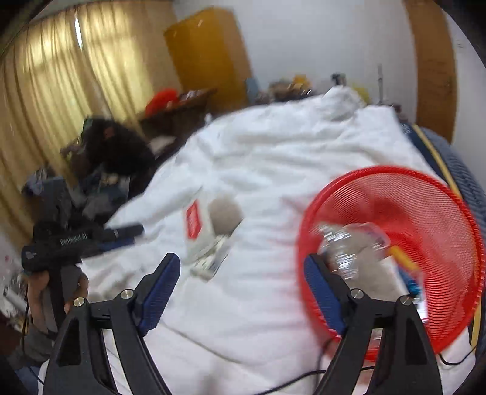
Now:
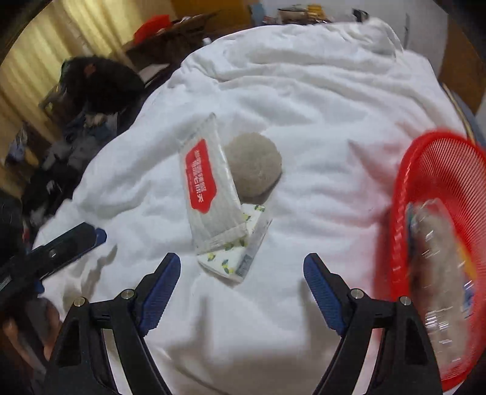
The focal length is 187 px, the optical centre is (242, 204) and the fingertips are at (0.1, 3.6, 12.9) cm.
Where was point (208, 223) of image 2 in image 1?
[196, 245]
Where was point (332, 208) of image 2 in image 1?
[268, 235]
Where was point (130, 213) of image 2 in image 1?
[149, 243]
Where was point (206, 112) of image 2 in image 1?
[199, 184]
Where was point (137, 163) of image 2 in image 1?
[154, 213]
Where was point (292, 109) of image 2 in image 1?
[255, 181]
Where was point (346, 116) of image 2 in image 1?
[291, 180]
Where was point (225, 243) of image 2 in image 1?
[204, 253]
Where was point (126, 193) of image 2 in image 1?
[147, 231]
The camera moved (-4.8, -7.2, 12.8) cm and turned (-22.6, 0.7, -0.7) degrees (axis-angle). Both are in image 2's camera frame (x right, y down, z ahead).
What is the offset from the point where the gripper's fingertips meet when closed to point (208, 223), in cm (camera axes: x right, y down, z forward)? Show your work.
Same point in image 1: (196, 245)
Lens distortion: small
With the camera's turn undone = (196, 245) rotated by (22.6, -0.7, 0.7) degrees = (194, 170)
Shift in y = 170 − 223 = -53 px
Pixels from centre = 170 − 204 = -34 px
Depth = (focal length × move down − pixels from centre × move ahead) / shift = (187 × (-7.2) − (-34) × 12.8) / (-53) = (-1346.4 − (-435.2)) / (-53) = -911.2 / (-53) = 17.2 cm
Right of the camera = (x − centre x) × depth / focal length = (208 − 242) × 17.2 / 187 = -3.1 cm
Down from the camera = (y − centre y) × depth / focal length = (223 − 204) × 17.2 / 187 = 1.7 cm
From the fingertips = (right, down, depth) − fingertips = (-3.1, 1.7, 17.2) − (0.1, 3.6, 12.9) = (-3.2, -1.9, 4.3) cm
Would closing now pinch that exact spot? no
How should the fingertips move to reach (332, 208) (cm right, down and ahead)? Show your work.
Same point in image 1: (268, 235)
Lens distortion: too large to triangulate
Estimated depth ≈ 16.6 cm
Right of the camera ≈ 8.7 cm
Down from the camera ≈ 0.4 cm
From the fingertips = (right, down, depth) − fingertips = (8.7, 0.4, 16.6) − (0.1, 3.6, 12.9) = (8.6, -3.2, 3.7) cm
Would closing now pinch that exact spot? no
